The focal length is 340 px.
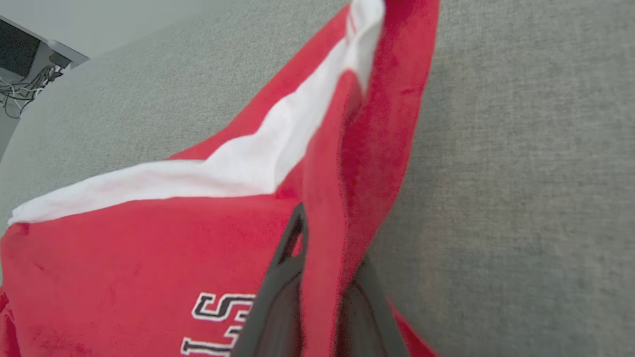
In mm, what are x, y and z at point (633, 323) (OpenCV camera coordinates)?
(81, 37, 85)

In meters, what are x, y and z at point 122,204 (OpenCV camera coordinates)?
(-0.115, 0.015, 0.198)

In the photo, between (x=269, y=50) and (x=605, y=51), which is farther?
(x=269, y=50)

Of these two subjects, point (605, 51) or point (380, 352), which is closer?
point (380, 352)

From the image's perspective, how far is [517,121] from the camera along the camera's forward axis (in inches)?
4.96

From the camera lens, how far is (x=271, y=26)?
21.8cm

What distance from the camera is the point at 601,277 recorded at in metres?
0.093

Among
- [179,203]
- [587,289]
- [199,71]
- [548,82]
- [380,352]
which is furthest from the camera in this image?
[199,71]

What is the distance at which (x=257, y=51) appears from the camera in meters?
0.216

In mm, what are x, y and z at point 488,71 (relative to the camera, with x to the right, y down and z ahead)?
(70, -44, 141)

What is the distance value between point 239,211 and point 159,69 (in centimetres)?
18.8

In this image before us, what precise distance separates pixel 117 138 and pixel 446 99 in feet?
0.831

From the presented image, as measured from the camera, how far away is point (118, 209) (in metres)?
0.198

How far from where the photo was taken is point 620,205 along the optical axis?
3.81 inches

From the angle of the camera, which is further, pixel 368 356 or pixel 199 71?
pixel 199 71

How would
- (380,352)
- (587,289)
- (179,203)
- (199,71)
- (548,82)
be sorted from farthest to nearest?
(199,71), (179,203), (548,82), (587,289), (380,352)

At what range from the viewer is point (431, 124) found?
0.145 m

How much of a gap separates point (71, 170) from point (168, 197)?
18.0 centimetres

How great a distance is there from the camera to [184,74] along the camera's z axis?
254 millimetres

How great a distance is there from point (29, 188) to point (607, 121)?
451mm

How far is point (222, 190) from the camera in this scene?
0.166 m

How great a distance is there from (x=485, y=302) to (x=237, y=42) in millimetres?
212

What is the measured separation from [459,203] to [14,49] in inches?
74.53
